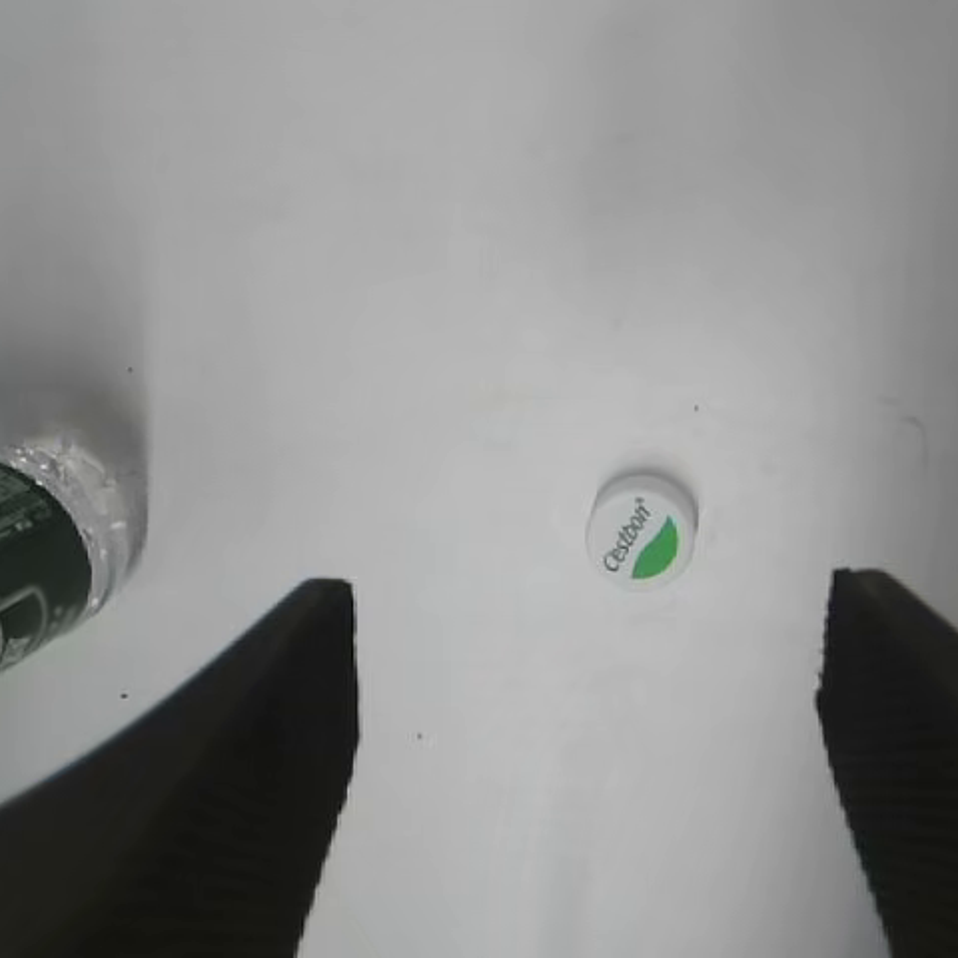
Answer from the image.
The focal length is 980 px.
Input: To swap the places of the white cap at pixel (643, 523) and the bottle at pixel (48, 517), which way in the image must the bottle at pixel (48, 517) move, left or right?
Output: right
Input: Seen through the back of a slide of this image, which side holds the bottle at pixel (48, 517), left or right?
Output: right
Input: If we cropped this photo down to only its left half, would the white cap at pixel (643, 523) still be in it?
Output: no
